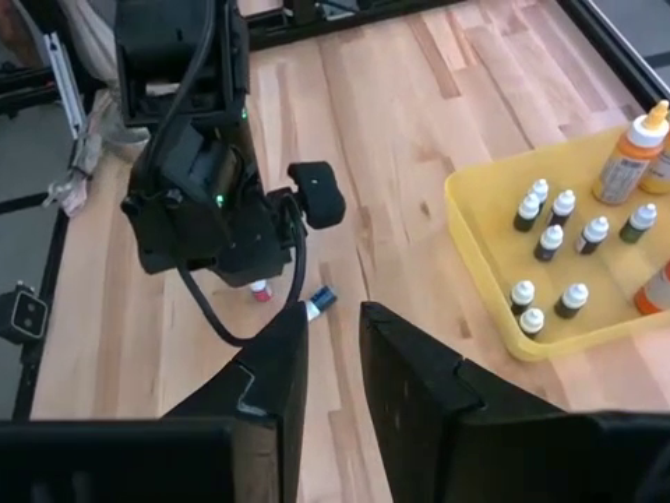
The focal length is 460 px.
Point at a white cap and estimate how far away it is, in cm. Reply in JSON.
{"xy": [574, 299], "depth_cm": 38.9}
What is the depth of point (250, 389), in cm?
6.5
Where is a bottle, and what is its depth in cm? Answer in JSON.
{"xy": [639, 146], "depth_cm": 40.1}
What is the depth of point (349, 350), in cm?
44.1
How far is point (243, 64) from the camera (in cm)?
29.9
